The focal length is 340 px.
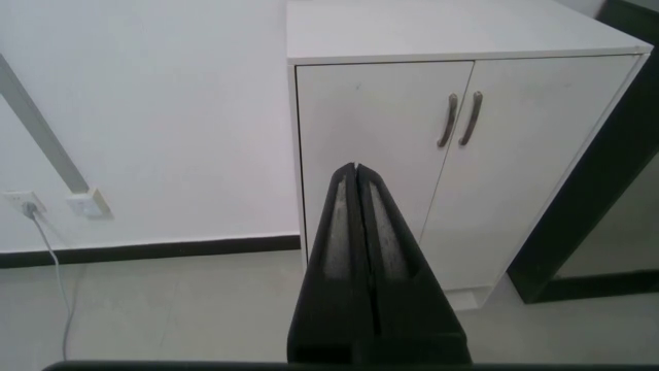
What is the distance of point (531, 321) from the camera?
94.2 centimetres

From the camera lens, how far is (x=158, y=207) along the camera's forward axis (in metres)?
0.91

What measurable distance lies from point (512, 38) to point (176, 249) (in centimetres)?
99.0

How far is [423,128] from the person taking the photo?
494 mm

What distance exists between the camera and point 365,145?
501mm

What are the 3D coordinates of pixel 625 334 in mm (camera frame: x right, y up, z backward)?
(812, -400, -926)

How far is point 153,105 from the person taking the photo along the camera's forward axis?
0.71 metres

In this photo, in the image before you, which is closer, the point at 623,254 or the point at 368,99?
the point at 368,99

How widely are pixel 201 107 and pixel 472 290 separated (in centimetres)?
85.6

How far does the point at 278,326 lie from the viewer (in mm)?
916

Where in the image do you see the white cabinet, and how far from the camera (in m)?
(463, 155), 0.540 m

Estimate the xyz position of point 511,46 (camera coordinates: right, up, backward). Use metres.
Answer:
(0.235, 0.183, -0.436)

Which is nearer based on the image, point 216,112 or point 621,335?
point 216,112

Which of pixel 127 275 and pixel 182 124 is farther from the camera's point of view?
pixel 127 275

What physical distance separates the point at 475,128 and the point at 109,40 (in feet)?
2.16

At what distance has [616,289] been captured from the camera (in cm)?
98.3

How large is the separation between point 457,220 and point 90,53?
767 millimetres

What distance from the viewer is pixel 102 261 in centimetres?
103.1
